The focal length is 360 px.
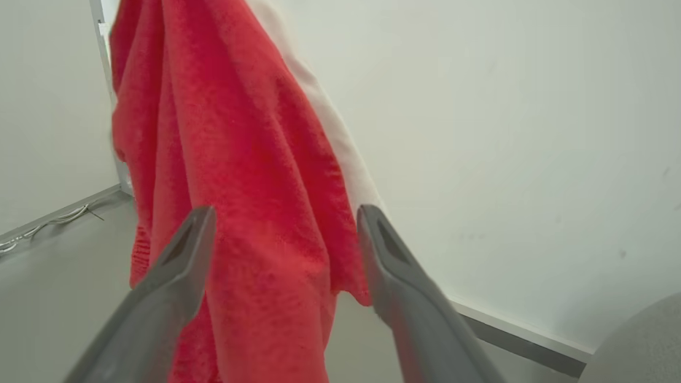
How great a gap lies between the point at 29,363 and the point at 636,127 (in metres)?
0.985

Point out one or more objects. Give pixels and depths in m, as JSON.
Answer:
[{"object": "clothing", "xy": [225, 135], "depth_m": 0.135}]

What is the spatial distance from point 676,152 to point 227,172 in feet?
1.823

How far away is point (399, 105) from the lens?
1.931 ft

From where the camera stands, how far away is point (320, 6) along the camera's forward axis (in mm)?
585

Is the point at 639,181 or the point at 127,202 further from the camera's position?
the point at 127,202

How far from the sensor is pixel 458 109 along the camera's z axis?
553 mm

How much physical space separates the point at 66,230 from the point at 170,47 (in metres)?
0.990

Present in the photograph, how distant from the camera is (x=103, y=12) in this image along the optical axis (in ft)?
2.488

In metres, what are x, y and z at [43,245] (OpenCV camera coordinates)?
(-0.744, 0.134, 0.787)

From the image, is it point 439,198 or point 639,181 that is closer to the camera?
point 639,181

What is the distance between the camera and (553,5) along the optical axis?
0.460 m

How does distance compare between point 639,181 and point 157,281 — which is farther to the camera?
point 639,181

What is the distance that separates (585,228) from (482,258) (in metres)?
0.151

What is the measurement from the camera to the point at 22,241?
0.758 meters

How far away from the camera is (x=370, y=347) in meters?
0.643

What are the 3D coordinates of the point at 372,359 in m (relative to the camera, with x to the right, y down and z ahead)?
(0.058, 0.299, 0.623)

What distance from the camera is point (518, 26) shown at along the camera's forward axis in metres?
0.484
